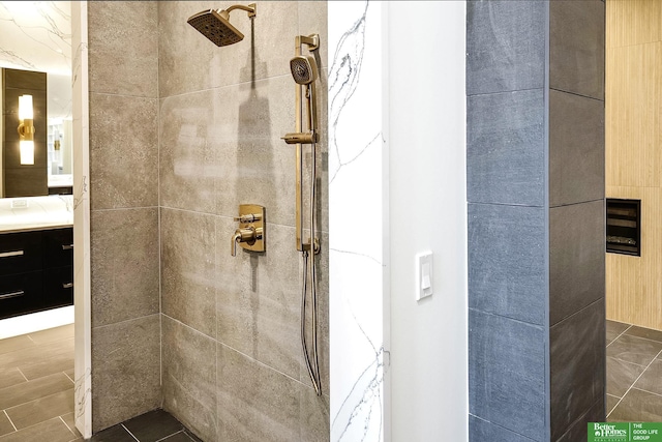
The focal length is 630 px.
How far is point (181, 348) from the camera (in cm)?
243.3
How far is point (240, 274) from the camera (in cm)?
220.7
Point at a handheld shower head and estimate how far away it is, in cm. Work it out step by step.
Pixel: (306, 80)
Endpoints: (305, 55), (306, 143)
Size in the image = √((306 − 305)² + (143 − 55)²) = 88 px
Actual size ≈ 24.7 cm
Distance from the camera = focal length × actual size / size in the image = 630 × 24.7 / 88 = 176.8 cm
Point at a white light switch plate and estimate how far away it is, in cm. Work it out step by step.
Pixel: (424, 274)
Endpoints: (423, 297), (425, 252)
Size in the image = √((425 − 423)² + (297 − 252)²) = 45 px
Actual size ≈ 11.5 cm
Distance from the camera = focal length × actual size / size in the image = 630 × 11.5 / 45 = 161.0 cm
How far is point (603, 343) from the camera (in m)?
1.910
